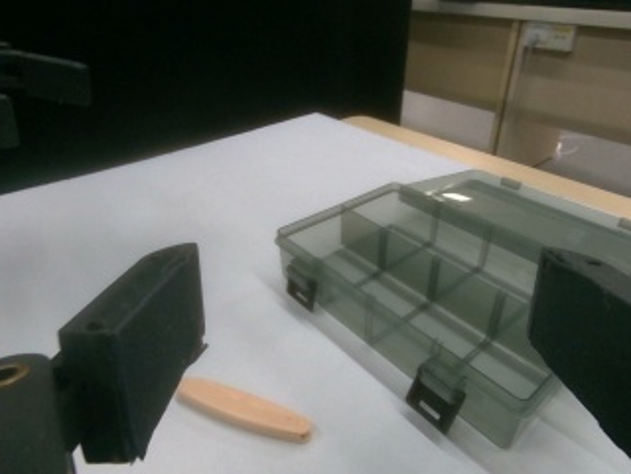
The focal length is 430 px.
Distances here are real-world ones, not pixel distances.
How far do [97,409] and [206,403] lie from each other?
17.9 centimetres

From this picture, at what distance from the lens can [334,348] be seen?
0.880ft

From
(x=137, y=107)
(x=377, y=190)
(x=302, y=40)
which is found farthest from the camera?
(x=302, y=40)

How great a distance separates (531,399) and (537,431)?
46 mm

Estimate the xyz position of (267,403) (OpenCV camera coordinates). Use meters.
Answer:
(-0.025, 0.089, 0.228)

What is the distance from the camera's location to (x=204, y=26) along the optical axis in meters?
0.802

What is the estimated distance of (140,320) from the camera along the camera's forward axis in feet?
0.222

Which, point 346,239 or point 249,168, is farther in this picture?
point 249,168

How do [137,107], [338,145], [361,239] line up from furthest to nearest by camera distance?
[137,107] > [338,145] > [361,239]

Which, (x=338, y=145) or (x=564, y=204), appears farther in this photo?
(x=338, y=145)

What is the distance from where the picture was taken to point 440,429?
0.211 m

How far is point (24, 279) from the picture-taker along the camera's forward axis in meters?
0.340

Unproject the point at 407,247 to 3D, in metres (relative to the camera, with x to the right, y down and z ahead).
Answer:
(0.064, 0.008, 0.298)

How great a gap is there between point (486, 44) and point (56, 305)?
1676 mm

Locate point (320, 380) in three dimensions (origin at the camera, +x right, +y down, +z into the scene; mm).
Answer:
(3, 83, 248)

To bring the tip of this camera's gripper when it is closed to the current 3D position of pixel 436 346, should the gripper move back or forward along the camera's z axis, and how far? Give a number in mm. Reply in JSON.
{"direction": "forward", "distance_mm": 99}

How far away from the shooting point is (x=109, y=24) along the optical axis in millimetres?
691

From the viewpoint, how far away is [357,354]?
0.263 metres

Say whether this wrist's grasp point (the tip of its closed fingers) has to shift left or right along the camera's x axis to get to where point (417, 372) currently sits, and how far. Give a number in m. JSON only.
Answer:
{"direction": "right", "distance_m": 0.041}

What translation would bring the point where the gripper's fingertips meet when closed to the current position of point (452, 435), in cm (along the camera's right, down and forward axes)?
(5.8, 9.3, 10.4)

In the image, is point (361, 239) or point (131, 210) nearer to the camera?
point (361, 239)

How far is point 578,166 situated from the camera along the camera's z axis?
6.115 feet

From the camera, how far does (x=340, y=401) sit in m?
0.236

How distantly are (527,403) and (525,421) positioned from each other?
1.5 cm

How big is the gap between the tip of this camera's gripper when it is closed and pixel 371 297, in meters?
0.136

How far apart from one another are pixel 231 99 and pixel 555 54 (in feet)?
3.437

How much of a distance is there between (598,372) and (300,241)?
25.7 centimetres
